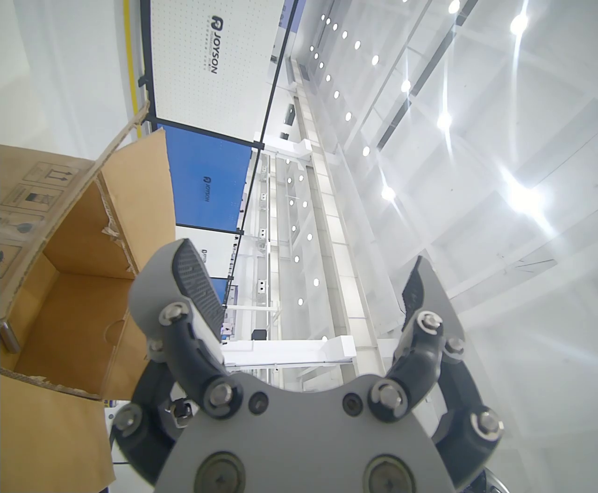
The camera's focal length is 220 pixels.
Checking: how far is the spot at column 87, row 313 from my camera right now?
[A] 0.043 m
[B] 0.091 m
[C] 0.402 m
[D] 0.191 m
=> C
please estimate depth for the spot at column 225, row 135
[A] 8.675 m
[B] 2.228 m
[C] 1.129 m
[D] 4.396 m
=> B
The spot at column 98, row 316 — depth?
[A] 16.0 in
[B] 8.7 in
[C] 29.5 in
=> A
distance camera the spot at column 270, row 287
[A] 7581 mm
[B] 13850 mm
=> A
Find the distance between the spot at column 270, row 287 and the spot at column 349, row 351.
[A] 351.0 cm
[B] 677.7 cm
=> A
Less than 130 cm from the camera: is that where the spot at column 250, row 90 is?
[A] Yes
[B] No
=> B
